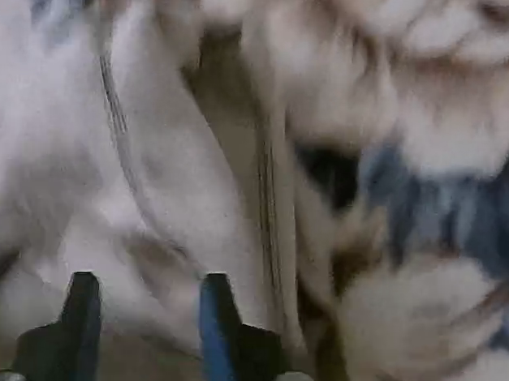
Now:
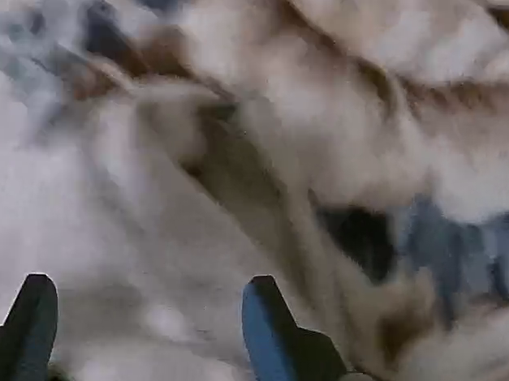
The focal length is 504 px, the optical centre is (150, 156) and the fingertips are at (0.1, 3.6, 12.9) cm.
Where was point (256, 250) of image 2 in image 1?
[228, 164]
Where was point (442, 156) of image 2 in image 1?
[411, 113]
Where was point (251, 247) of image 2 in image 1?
[224, 160]
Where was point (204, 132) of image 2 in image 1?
[204, 50]
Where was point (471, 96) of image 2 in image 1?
[446, 68]
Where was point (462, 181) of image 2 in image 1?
[427, 137]
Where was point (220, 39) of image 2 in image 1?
out of view
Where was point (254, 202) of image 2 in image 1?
[235, 118]
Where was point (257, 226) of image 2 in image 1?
[233, 142]
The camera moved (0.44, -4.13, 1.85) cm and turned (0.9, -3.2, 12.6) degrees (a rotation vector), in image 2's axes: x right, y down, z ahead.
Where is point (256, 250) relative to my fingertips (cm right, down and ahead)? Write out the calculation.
Same point in image 1: (228, 164)
Lens distortion: small
Without the rotation = (228, 164) rotated by (-0.9, 3.2, -12.6) degrees = (258, 151)
Parallax in y = 151 - 250 = -99 px
Pixels from centre = 151 - 156 = -5 px
Depth = (focal length × move down - pixels from centre × move ahead) / parallax = (504 × (-4.13) - (-5) × 1.85) / (-99) = (-2081.52 - (-9.25)) / (-99) = -2072.27 / (-99) = 20.9 cm
Right of the camera ≈ 4.6 cm
Down from the camera ≈ 4.0 cm
From the fingertips = (right, down, depth) - fingertips = (4.6, 4.0, 20.9) - (0.1, 3.6, 12.9) = (4.5, 0.4, 8.0) cm
Between the fingers? no
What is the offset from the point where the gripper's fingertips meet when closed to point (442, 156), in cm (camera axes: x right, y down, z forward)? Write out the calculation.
Same point in image 1: (411, 113)
Lens distortion: too large to triangulate
Estimated depth ≈ 17.1 cm
Right of the camera ≈ 11.3 cm
Down from the camera ≈ 0.0 cm
From the fingertips = (right, down, depth) - fingertips = (11.3, 0.0, 17.1) - (0.1, 3.6, 12.9) = (11.2, -3.6, 4.2) cm
Between the fingers? no
